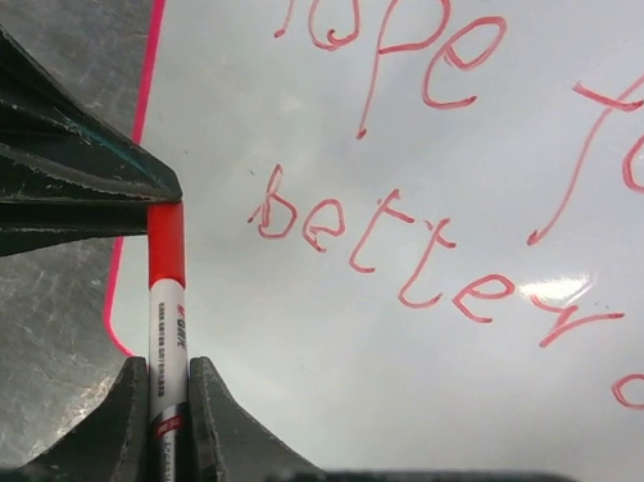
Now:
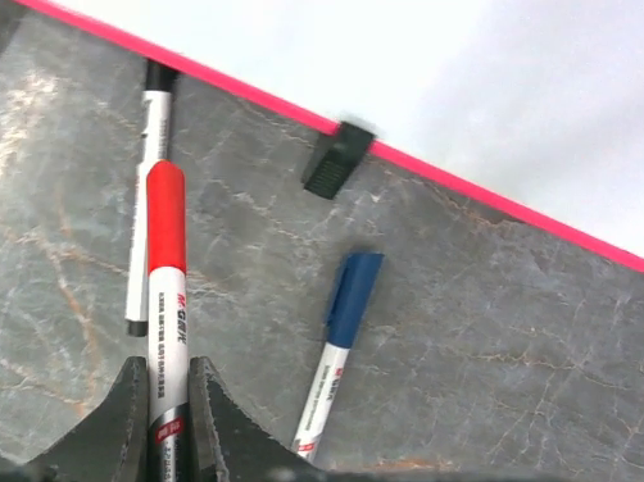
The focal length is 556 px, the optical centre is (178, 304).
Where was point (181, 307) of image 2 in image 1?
moved
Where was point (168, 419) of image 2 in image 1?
moved
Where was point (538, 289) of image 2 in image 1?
out of view
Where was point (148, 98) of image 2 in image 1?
out of view
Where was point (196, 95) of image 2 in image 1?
out of view
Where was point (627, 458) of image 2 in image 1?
out of view
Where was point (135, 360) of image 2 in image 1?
on the gripper
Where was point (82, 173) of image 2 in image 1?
out of view
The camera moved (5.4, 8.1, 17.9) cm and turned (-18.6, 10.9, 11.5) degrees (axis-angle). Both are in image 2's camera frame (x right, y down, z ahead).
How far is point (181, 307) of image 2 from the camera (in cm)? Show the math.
Match in image 1: it moved, so can't triangulate
Depth ≈ 15.2 cm
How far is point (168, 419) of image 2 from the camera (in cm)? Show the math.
Match in image 1: it moved, so can't triangulate
Depth ≈ 12.2 cm
